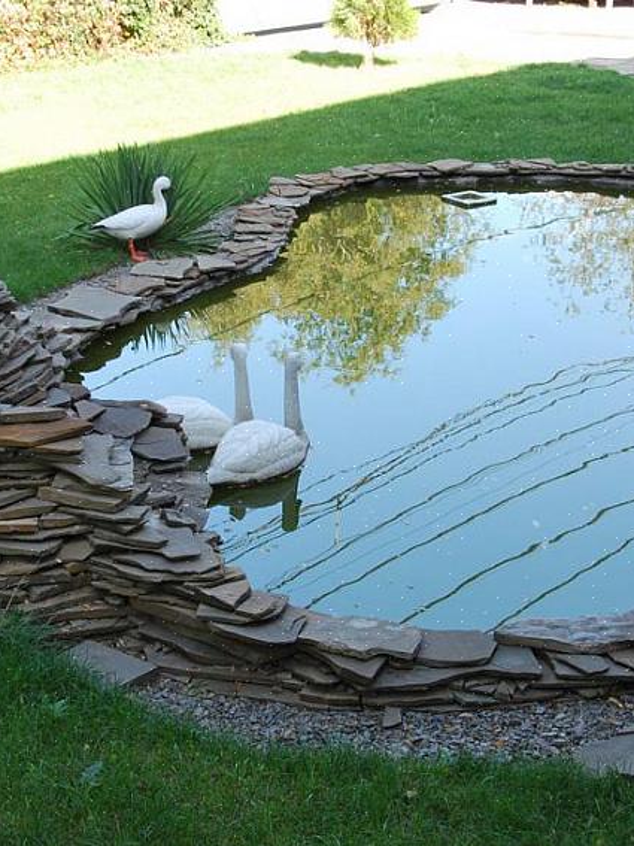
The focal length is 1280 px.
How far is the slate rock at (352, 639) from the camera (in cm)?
408.6
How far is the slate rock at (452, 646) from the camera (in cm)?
410.2
